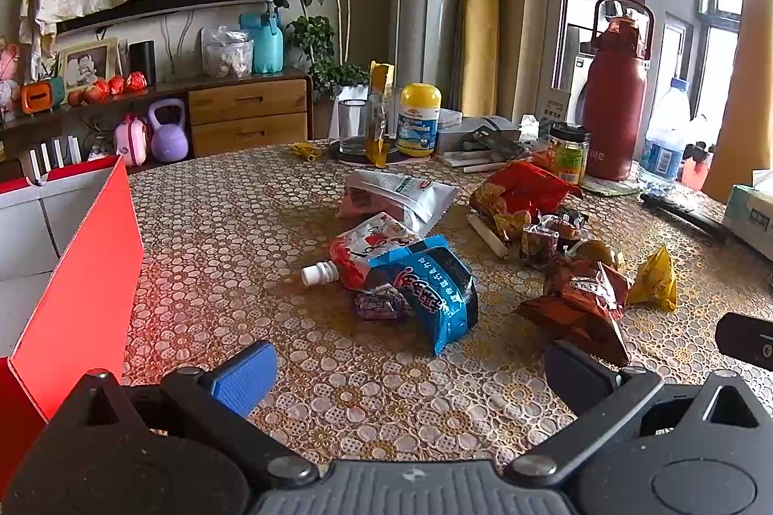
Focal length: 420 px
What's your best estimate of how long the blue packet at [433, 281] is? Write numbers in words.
Seven centimetres.
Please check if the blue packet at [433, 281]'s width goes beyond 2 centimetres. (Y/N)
Y.
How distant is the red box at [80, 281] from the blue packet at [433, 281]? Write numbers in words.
Twenty-two centimetres.
